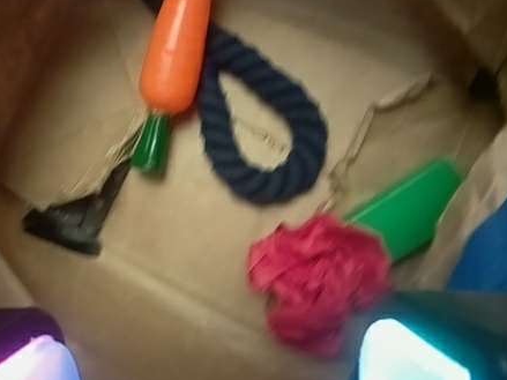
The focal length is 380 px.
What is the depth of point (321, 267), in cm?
15.8
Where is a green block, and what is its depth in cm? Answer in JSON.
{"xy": [409, 209], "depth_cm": 17.8}
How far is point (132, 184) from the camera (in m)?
0.22
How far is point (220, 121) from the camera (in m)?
0.20
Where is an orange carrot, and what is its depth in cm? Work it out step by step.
Pixel: (178, 30)
Endpoints: (151, 37), (204, 51)
Size in the image = √((204 - 151)² + (51 - 37)²) = 55 px
Real size ≈ 2.8 cm
Distance from the camera = focal length × real size / size in the image = 380 × 2.8 / 55 = 19.3 cm
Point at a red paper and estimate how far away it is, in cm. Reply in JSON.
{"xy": [320, 278], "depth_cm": 15.6}
